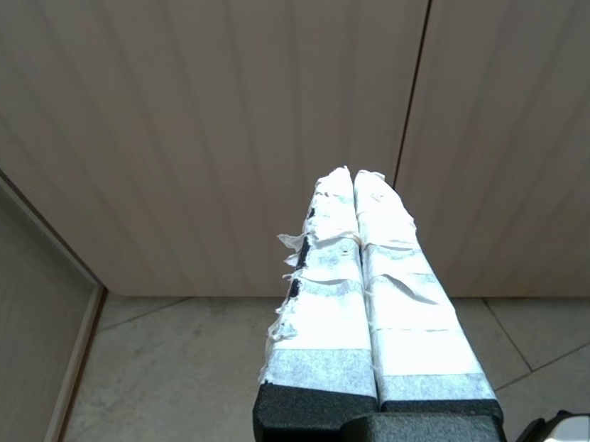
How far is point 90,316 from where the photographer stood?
76.8cm

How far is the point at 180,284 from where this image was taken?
28.49 inches

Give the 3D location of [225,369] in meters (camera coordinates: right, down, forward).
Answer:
(-0.108, 0.235, 0.737)

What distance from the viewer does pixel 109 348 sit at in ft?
2.52

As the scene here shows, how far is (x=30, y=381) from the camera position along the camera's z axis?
2.058 feet

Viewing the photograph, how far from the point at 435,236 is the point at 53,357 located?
0.56 m

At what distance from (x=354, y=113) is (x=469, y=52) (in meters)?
0.11

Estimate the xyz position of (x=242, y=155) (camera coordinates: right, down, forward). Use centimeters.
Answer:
(-5.1, -6.5, 45.9)

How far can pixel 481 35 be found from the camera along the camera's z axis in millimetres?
335

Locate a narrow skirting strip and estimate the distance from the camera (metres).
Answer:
[79,359], 0.734 metres

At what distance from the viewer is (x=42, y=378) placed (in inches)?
25.77

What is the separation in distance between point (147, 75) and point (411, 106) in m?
0.22

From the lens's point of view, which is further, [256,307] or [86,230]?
[256,307]

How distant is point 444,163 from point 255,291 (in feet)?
1.28

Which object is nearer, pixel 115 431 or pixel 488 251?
pixel 488 251

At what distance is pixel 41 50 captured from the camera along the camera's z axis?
364 millimetres

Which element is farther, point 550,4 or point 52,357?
point 52,357

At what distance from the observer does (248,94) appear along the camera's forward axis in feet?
1.29
